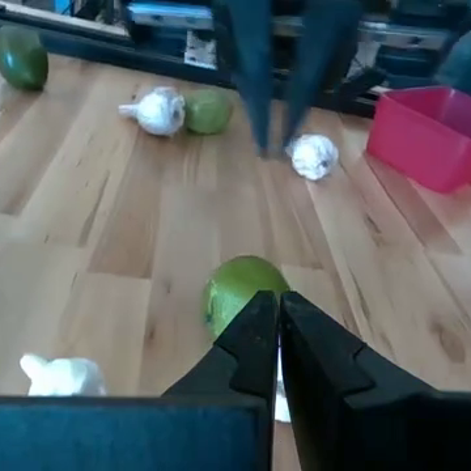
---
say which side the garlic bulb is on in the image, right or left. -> left
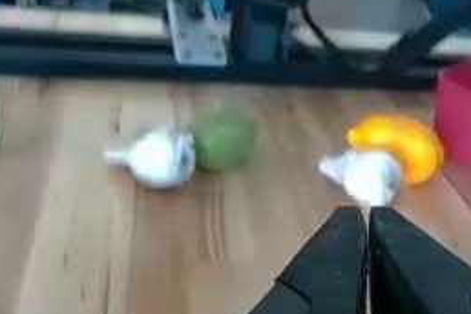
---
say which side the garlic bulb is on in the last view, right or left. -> left
